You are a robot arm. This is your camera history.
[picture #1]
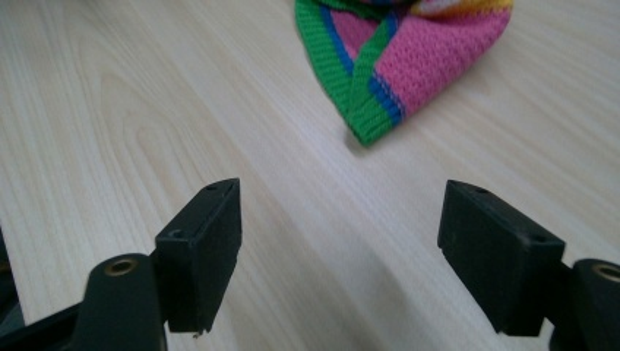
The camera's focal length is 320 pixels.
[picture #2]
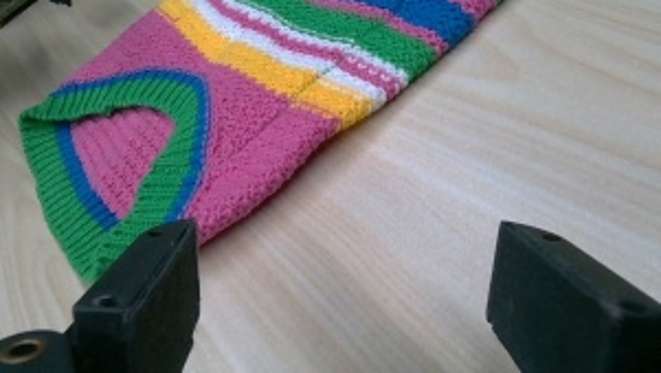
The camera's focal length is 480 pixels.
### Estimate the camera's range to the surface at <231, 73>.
20cm, roughly.

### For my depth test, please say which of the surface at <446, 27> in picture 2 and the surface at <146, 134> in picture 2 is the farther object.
The farther one is the surface at <146, 134> in picture 2.

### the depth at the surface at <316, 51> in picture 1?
I'd say 19cm.

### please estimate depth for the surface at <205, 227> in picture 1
7cm from the camera.

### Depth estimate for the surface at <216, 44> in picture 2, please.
Estimated at 23cm.

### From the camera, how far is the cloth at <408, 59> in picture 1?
The camera is 15cm from the cloth at <408, 59> in picture 1.

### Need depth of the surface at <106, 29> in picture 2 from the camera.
The camera is 29cm from the surface at <106, 29> in picture 2.

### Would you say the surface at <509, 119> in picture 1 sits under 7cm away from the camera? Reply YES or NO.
NO

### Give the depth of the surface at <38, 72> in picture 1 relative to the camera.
It's roughly 19cm from the lens.

